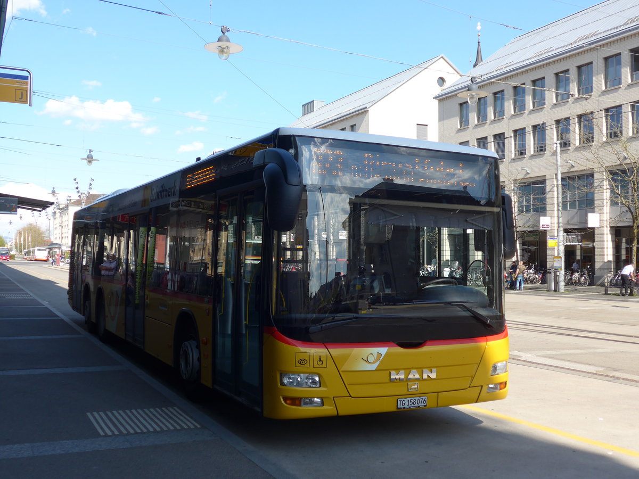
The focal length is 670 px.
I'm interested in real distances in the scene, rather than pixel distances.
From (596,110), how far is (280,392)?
119ft

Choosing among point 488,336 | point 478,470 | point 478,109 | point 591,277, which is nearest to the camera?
point 478,470

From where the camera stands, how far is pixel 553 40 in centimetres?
4175

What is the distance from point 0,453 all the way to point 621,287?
96.2ft

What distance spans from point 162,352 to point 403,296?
3775 millimetres

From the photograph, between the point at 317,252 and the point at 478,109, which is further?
the point at 478,109

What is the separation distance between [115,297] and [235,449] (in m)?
6.06

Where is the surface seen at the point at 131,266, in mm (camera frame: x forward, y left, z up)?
(9898, 2780, -398)

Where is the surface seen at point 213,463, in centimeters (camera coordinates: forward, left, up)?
(516, 82, -173)

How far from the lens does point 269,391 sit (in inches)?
212

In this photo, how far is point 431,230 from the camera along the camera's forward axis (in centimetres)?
582

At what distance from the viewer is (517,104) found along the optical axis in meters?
43.0

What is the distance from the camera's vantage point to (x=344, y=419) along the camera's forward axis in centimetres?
668

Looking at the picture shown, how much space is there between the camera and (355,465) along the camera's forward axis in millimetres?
5145

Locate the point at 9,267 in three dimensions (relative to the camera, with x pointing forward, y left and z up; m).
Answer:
(66.81, 30.95, -2.85)

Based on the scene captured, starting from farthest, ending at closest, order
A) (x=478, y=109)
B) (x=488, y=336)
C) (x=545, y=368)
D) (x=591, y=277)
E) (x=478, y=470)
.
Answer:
(x=478, y=109)
(x=591, y=277)
(x=545, y=368)
(x=488, y=336)
(x=478, y=470)

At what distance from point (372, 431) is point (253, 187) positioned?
251cm

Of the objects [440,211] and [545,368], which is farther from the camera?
[545,368]

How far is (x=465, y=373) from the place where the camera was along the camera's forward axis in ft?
19.2

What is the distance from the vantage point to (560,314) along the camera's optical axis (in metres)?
19.9

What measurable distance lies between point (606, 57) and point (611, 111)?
318cm

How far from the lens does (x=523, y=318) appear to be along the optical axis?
18.7 m
